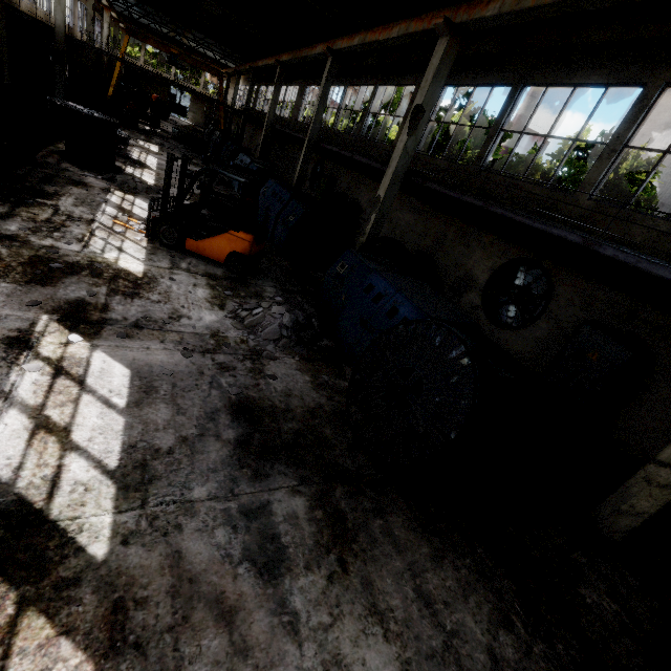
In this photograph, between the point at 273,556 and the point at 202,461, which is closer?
the point at 273,556

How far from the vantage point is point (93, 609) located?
2609 mm

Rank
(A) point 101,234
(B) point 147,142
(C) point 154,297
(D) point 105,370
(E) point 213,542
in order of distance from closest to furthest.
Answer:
(E) point 213,542
(D) point 105,370
(C) point 154,297
(A) point 101,234
(B) point 147,142

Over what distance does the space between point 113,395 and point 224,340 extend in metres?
2.22

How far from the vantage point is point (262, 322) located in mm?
7020

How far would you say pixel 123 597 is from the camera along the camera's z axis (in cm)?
273

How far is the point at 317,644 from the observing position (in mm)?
2928

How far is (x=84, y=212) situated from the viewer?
8961 millimetres

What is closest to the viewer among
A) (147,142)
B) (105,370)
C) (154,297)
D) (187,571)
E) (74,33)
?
(187,571)

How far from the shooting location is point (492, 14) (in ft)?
27.0

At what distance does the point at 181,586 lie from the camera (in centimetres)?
293

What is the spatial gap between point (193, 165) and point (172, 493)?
2289 centimetres

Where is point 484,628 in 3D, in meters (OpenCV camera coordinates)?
(1.58, 3.10, 3.55)

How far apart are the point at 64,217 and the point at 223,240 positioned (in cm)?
384

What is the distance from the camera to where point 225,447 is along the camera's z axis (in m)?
4.30

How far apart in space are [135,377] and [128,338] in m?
0.99

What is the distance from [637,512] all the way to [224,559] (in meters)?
5.89

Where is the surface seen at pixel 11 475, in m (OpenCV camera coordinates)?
(-3.07, 1.32, 3.18)

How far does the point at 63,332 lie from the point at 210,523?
3.71m

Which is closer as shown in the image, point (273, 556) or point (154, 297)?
point (273, 556)

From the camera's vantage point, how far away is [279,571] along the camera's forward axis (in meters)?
3.30

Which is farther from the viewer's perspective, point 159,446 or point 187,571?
point 159,446

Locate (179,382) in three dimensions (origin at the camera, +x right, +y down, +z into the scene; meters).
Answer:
(-2.31, 0.69, 4.98)
